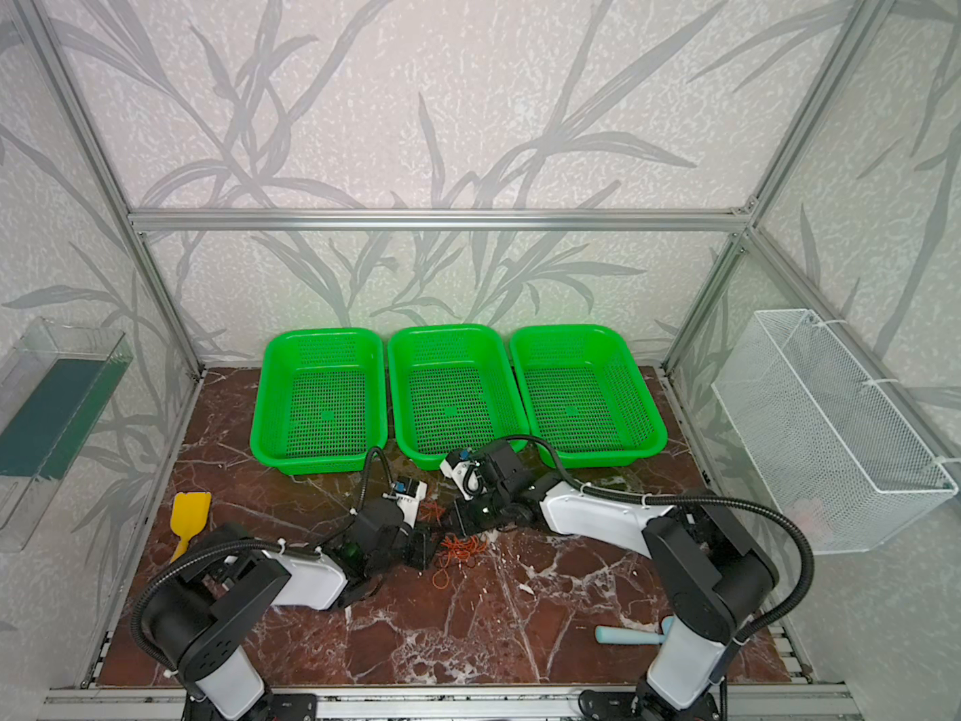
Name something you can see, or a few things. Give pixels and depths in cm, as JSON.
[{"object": "orange cable", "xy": [481, 561], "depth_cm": 92.0}, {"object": "white wire mesh basket", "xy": [859, 483], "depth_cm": 61.7}]
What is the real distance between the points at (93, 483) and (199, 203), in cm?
55.8
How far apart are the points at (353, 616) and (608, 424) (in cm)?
68.1
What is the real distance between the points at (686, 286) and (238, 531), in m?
1.08
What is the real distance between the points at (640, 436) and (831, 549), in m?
0.38
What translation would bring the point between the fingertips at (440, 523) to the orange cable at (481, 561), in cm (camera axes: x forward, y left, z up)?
0.3, -7.5, -7.1
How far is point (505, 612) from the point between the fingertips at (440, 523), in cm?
18.6
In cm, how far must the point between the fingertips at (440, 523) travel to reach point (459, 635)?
18.9
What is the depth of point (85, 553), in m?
0.88
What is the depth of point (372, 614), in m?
0.86
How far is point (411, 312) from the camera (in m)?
1.17
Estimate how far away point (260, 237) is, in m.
1.01
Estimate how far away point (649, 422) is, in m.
1.03
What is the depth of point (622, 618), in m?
0.85
